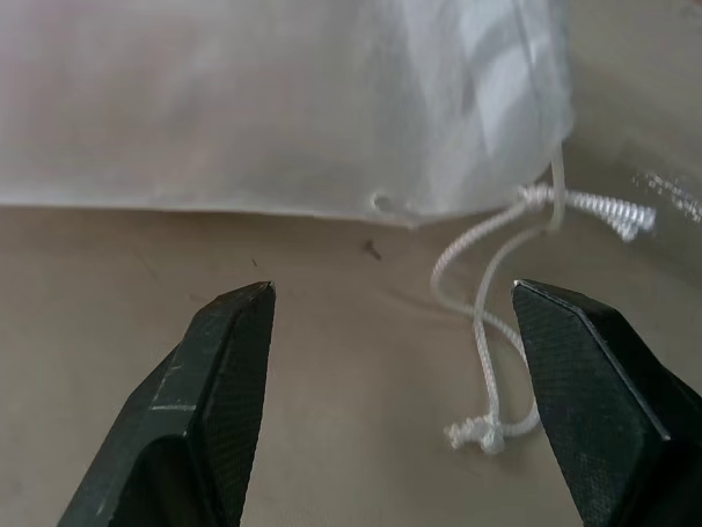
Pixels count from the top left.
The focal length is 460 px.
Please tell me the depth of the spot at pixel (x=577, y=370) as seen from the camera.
roughly 7.5 cm
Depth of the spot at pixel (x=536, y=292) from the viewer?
roughly 9.3 cm
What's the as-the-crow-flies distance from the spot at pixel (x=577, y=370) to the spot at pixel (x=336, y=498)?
roughly 6.6 cm
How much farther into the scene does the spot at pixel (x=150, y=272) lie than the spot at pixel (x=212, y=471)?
roughly 7.0 cm
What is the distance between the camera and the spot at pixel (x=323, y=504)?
roughly 10.7 cm
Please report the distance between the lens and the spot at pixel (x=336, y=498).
roughly 10.8 cm
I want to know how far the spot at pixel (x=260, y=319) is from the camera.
roughly 8.8 cm
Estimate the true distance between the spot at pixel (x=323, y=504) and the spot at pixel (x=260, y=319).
roughly 5.1 cm
